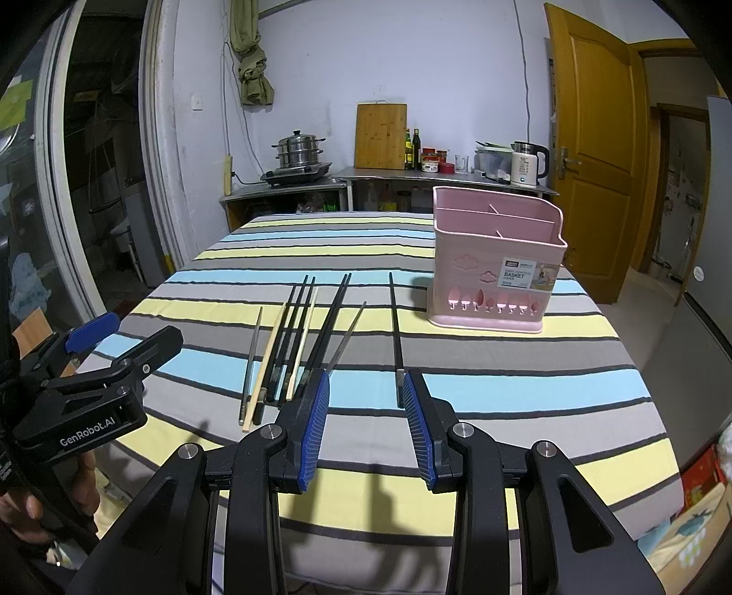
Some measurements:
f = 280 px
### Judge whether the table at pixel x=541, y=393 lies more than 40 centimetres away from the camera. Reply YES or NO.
NO

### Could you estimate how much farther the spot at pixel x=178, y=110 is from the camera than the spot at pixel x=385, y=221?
23 centimetres

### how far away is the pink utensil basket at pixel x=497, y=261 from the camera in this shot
26 centimetres

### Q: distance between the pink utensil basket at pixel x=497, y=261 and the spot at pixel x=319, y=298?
24 centimetres

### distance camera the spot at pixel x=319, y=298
39 centimetres

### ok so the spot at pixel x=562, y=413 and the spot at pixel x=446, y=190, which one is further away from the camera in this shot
the spot at pixel x=446, y=190

